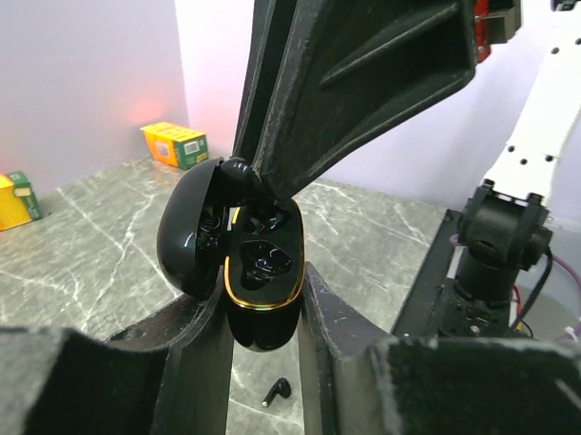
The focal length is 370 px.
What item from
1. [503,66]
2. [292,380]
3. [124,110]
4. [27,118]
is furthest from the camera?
[124,110]

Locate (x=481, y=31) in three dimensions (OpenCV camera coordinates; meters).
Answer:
(0.061, -0.060, 0.120)

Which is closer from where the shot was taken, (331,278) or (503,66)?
(331,278)

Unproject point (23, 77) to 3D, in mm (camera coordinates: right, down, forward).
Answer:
(-473, -248, 649)

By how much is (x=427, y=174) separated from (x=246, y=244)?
0.693 m

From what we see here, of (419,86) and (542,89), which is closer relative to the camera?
(419,86)

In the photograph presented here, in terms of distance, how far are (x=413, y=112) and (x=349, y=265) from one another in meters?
0.436

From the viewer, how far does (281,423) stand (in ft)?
1.094

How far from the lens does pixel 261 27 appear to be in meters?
0.118

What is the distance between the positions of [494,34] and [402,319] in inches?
15.40

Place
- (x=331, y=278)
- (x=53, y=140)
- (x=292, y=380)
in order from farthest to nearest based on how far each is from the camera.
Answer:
(x=53, y=140)
(x=331, y=278)
(x=292, y=380)

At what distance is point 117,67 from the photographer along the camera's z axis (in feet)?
2.595

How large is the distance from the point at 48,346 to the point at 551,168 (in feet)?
1.459

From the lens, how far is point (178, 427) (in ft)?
0.216

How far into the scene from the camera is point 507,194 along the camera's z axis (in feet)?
1.285

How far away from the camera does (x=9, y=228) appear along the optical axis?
0.615 metres

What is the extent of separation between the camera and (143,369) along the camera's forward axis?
4.5 centimetres

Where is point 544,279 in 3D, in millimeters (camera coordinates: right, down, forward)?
(278, 68, 406)

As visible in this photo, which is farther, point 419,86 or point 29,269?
point 29,269

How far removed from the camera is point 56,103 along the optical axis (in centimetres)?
70.9

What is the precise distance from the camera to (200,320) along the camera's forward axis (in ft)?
0.277

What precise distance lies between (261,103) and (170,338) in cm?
7.7

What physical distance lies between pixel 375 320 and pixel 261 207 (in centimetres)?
36.8
